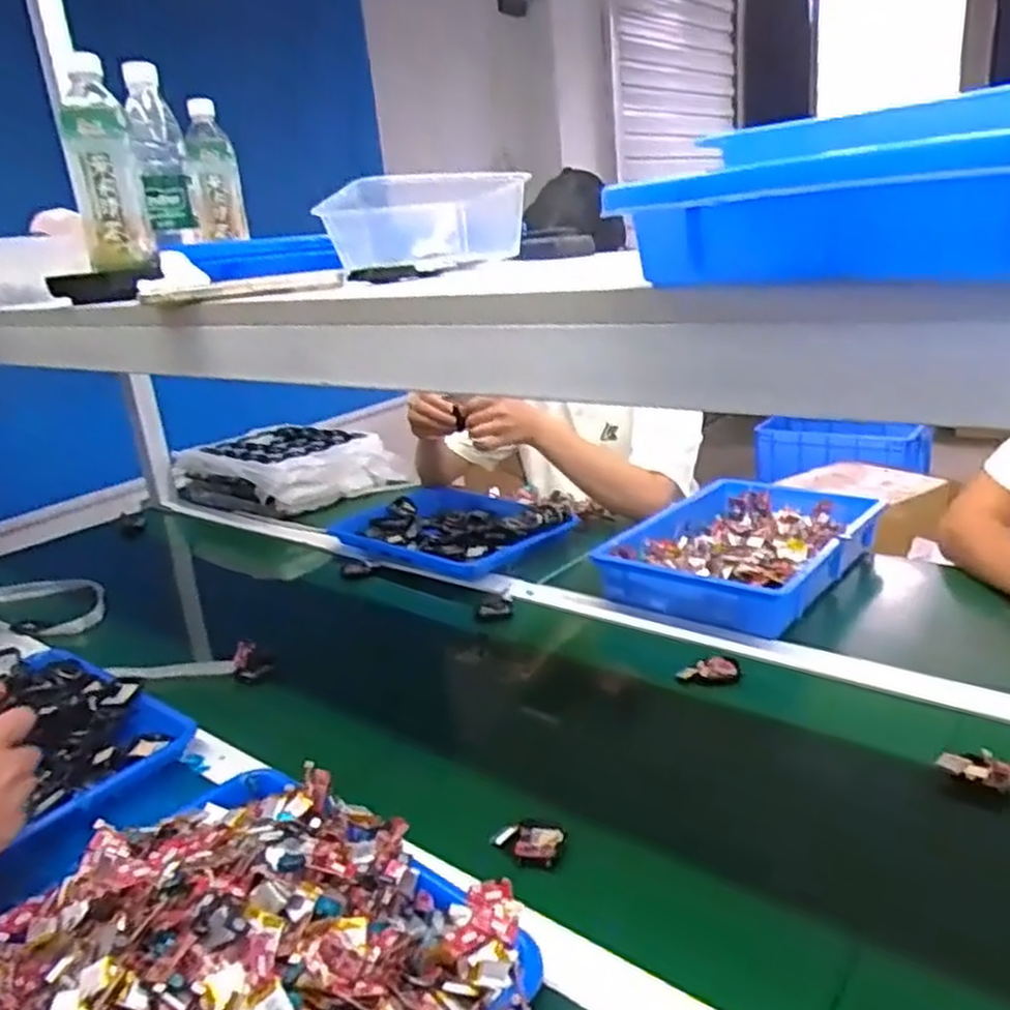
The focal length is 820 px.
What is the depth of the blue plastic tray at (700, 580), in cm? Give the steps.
Endpoints: (598, 545), (842, 579)
Real span ≈ 31.9 cm
Apparent span = √((842 − 598)² + (579 − 545)²) = 246 px
Distance from the camera = focal length × real span / apparent span = 820 × 31.9 / 246 = 106.3 cm
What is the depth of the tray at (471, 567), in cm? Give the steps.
Endpoints: (331, 534), (577, 518)
Real span ≈ 37.5 cm
Apparent span = √((577 − 331)² + (534 − 518)²) = 247 px
Distance from the camera = focal length × real span / apparent span = 820 × 37.5 / 247 = 124.5 cm
